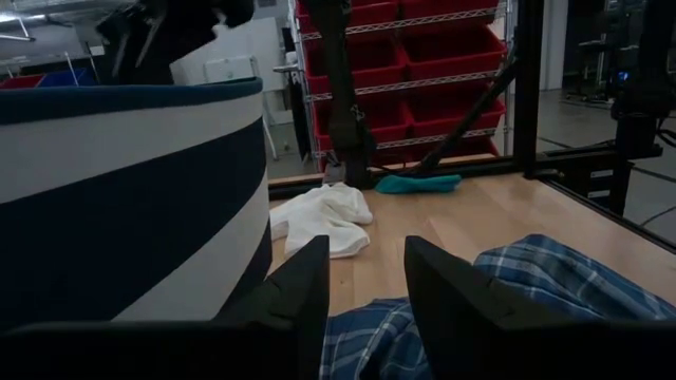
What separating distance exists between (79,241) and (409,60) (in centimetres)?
203.0

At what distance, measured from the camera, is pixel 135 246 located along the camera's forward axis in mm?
162

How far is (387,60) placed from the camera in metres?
2.032

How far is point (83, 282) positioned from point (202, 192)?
0.083 metres

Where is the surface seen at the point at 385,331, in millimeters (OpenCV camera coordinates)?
(25, 79, 194)

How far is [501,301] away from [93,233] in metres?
0.152

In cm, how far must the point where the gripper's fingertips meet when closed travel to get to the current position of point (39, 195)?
11.7

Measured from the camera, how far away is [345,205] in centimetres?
61.8

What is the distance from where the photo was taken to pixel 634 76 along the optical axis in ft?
2.195

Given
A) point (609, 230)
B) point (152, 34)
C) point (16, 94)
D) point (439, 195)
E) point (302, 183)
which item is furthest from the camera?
point (302, 183)

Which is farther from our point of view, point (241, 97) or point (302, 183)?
point (302, 183)

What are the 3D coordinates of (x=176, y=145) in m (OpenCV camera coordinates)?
(-0.087, -0.026, 0.182)

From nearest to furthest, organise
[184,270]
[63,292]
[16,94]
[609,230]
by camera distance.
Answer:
[16,94], [63,292], [184,270], [609,230]

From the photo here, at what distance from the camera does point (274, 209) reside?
69.5 centimetres

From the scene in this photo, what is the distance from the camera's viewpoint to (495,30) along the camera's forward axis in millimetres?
2087

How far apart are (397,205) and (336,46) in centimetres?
33.4

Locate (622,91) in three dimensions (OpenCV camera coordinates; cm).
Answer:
(57.8, -21.0, 69.4)

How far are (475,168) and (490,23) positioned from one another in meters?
1.639

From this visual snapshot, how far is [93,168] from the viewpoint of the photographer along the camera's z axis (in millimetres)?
136

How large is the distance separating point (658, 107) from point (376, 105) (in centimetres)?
149.1

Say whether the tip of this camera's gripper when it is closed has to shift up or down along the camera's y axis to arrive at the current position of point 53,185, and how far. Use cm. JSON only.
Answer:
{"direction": "up", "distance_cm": 2.2}

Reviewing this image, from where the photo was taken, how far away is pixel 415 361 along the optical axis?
178mm

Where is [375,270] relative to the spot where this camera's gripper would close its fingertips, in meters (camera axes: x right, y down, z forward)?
(0.036, 0.084, 0.346)

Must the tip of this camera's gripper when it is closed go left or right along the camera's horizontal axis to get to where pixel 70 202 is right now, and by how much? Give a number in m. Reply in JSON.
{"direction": "left", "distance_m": 0.113}

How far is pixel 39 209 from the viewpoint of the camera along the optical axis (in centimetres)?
11.8

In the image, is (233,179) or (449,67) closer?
(233,179)

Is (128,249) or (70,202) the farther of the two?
(128,249)
